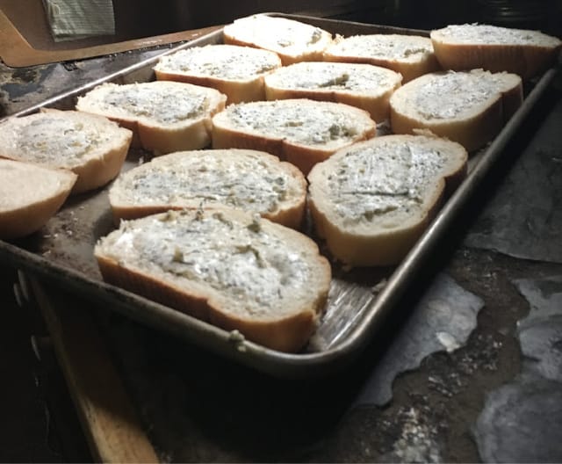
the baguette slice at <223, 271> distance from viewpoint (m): 0.452
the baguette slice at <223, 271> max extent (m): 0.115
